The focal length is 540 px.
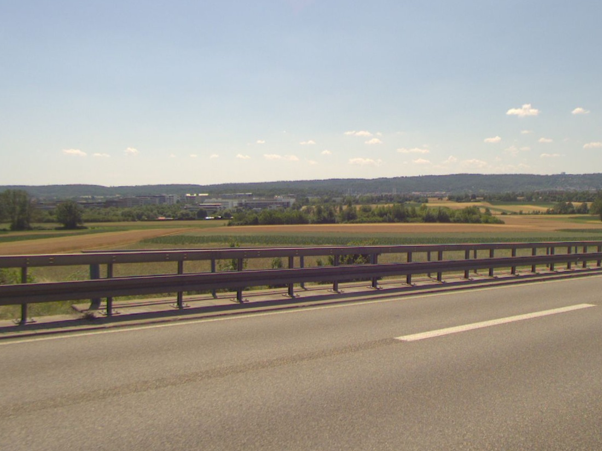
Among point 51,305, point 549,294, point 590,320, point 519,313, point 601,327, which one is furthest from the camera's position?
point 549,294

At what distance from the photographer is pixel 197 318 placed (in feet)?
32.0

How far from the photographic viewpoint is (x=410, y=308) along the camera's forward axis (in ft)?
35.2

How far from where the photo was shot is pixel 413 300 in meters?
12.1

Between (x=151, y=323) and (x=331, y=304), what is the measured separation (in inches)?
150

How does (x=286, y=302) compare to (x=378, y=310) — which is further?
(x=286, y=302)

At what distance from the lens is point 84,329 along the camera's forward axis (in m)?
8.78

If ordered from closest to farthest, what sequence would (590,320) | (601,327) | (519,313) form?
(601,327) → (590,320) → (519,313)

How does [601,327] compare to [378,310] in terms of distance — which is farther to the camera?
[378,310]

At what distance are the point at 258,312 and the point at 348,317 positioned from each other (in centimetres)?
183

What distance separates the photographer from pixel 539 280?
1654 cm

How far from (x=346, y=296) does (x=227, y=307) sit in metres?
2.95

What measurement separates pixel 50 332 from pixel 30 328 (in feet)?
1.09

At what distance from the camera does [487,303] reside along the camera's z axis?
37.7 feet

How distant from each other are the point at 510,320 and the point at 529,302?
2821 mm

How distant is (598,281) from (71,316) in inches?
574

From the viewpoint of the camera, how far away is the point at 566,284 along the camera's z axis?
15338 mm

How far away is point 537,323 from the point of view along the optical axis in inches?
349

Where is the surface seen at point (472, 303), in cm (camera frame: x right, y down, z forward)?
(365, 160, 1134)

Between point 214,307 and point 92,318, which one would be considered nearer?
point 92,318

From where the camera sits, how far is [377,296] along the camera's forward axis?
1264 centimetres

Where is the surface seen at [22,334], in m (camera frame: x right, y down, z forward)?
(-4.07, 1.55, 8.24)

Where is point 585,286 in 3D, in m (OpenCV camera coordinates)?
(7.77, 1.62, 14.37)
